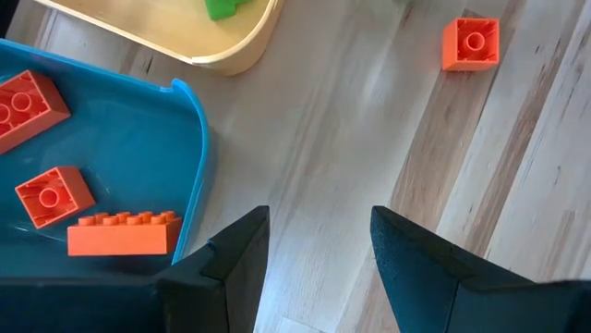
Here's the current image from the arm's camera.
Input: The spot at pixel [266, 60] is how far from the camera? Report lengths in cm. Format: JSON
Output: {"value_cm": 23.1}
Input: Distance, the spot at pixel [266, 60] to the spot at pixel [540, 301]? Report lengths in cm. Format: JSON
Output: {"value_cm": 22.3}
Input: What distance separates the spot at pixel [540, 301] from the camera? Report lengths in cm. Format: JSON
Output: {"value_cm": 4.2}
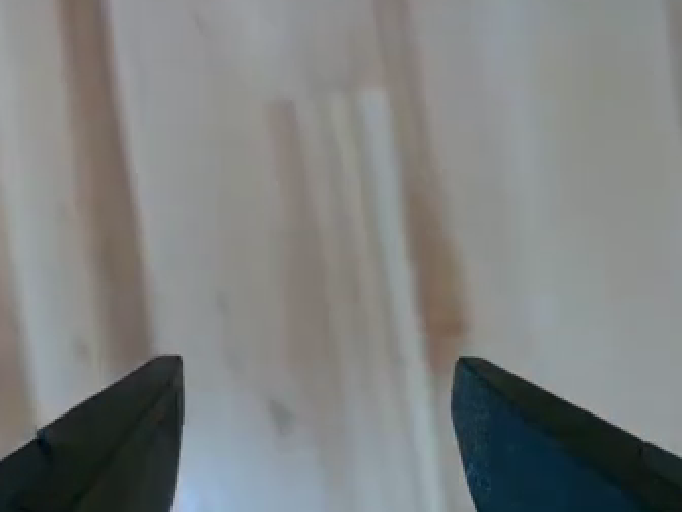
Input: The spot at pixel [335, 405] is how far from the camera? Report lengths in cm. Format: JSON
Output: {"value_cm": 21.9}
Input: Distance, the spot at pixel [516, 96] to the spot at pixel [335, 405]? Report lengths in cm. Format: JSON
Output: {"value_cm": 11.8}
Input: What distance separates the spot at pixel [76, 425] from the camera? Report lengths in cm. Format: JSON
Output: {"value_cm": 7.4}
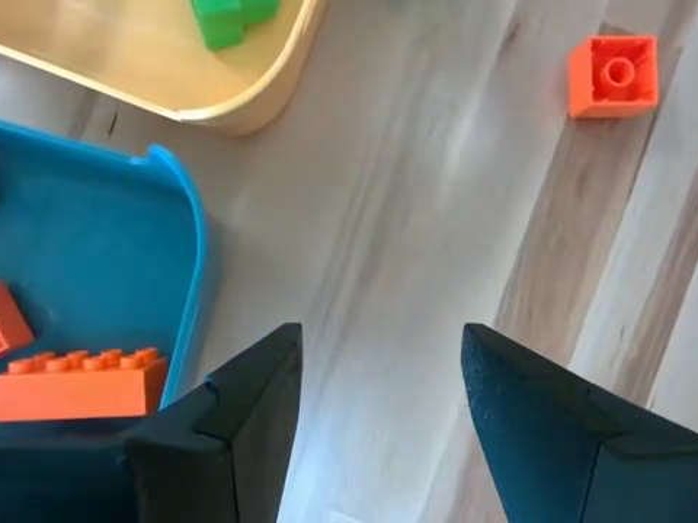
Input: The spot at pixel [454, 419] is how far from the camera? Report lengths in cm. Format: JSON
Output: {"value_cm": 23.4}
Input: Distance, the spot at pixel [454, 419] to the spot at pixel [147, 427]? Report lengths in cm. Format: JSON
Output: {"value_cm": 19.9}
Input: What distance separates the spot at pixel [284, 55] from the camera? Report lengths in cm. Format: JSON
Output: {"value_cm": 15.4}
